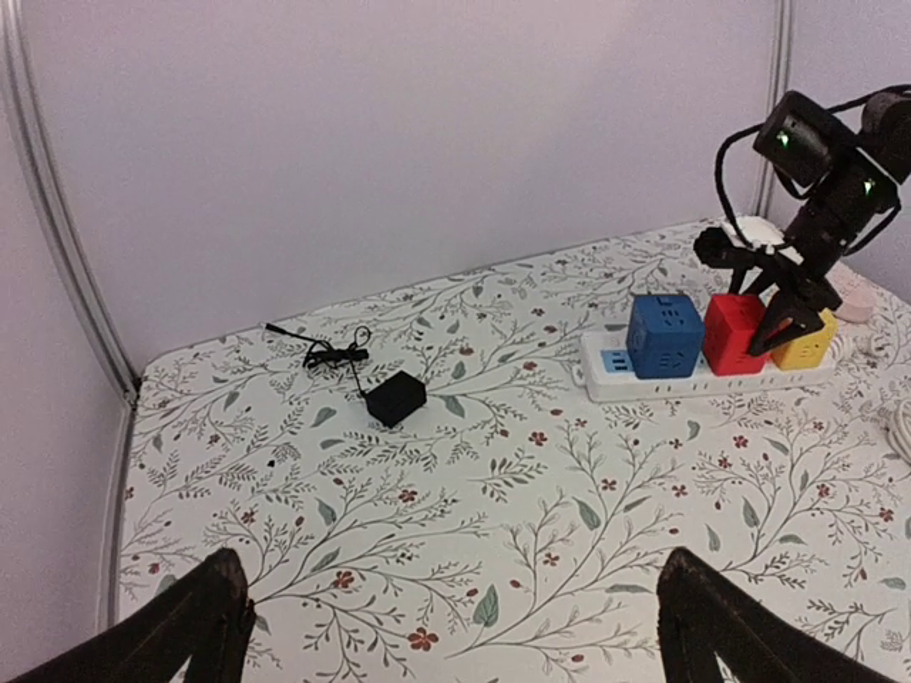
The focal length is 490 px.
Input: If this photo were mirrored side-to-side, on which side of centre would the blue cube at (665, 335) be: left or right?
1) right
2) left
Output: 2
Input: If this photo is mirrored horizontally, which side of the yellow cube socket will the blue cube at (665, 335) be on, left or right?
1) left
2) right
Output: 2
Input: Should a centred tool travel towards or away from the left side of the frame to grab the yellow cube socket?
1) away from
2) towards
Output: 1
